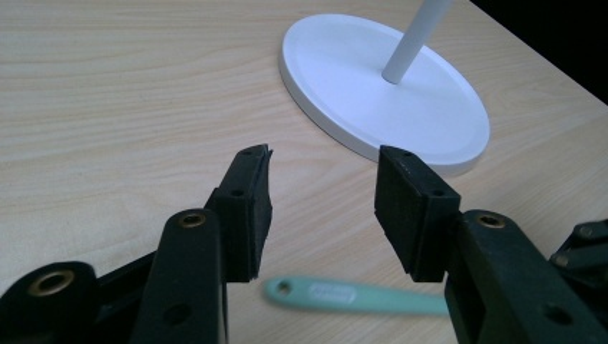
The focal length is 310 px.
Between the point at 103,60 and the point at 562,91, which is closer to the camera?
the point at 103,60

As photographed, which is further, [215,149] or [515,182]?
[515,182]

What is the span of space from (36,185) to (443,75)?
1.147 ft

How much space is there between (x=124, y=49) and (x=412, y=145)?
225mm

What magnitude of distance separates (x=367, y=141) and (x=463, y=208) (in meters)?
0.09

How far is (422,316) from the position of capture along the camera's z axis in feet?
0.56

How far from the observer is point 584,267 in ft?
0.51

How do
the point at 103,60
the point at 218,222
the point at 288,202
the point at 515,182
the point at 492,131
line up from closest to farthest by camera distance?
the point at 218,222 < the point at 288,202 < the point at 103,60 < the point at 515,182 < the point at 492,131

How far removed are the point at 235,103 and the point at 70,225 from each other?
0.409 feet

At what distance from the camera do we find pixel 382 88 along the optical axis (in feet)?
0.90

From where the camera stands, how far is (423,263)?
8.3cm

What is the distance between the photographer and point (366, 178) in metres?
0.22

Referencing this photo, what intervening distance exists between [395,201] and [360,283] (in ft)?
0.30

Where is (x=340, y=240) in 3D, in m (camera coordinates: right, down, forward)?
(0.022, 0.040, 0.182)

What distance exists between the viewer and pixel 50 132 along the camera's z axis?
0.17 meters

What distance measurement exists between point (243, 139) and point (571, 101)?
18.94 inches

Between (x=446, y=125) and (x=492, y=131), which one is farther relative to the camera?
(x=492, y=131)

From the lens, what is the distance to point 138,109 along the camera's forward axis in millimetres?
194

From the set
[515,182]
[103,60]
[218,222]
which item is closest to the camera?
[218,222]

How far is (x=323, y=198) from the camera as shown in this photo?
0.20 meters

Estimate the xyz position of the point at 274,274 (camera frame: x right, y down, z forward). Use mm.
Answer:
(-14, 53, 158)

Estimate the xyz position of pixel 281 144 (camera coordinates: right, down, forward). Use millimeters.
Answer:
(-14, -19, 214)

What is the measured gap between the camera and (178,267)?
0.193ft
